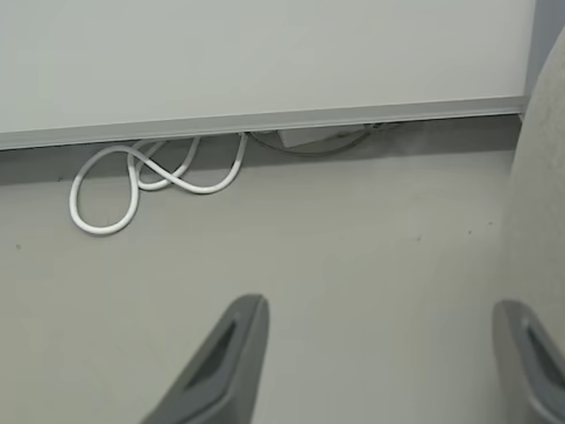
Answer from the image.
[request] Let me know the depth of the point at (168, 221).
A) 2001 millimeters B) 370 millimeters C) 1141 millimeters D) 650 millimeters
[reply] D)
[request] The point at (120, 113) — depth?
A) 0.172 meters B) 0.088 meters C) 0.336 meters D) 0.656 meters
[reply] D)
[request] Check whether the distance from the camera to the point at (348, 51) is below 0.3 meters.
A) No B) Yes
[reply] A)
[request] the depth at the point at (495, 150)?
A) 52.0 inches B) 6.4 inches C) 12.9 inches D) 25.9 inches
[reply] D)
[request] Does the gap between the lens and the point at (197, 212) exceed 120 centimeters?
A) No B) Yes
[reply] A)
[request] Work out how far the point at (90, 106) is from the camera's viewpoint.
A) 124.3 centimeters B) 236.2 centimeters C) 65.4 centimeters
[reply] C)
